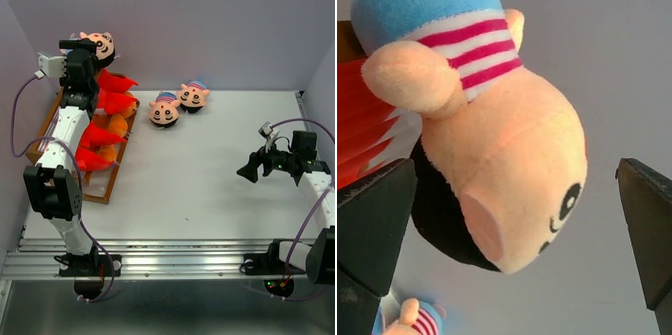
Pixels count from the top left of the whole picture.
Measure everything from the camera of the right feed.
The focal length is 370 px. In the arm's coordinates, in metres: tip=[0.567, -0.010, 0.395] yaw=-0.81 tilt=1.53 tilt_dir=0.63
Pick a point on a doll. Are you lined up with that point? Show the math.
Doll: at (481, 130)
Where the gripper would land if it went straight down: (488, 171)
Gap right in the image ≈ 0.000 m
Gap up in the image ≈ 0.020 m
Image right, in the arm's axes = (cos(yaw), sin(yaw)) = (cos(-0.81), sin(-0.81)) = (0.689, -0.724)
Image up, in the arm's axes = (-sin(yaw), cos(yaw)) = (0.724, 0.689)
Move = gap right × image right + gap up × image up = 0.000 × (0.689, -0.724) + 0.020 × (0.724, 0.689) = (0.014, 0.014) m
Goal = tip + move = (0.567, -0.010) + (0.014, 0.014) = (0.581, 0.004) m
Length of the move = √(0.014² + 0.014²) = 0.01980 m
Lined up (within 0.02 m)? 0.01980 < 0.02, so yes
